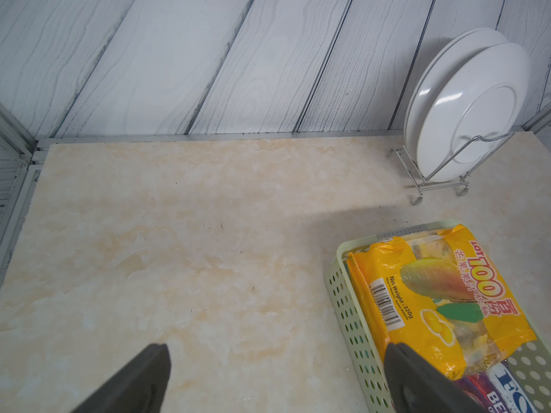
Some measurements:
Query: what correction lines the end effector up with the basket at (536, 370)? horizontal and vertical
Report lengths in millimeters.
Result: 307 mm to the right, 177 mm down
Query: If the end effector travels 50 mm straight along where it's pointed, does it stop short of the yellow bag at (437, 302)? Write 1 for yes and 0 for no.
Result: 1
Query: Checking alignment with the yellow bag at (437, 302): does the arm go left or right?
Result: right
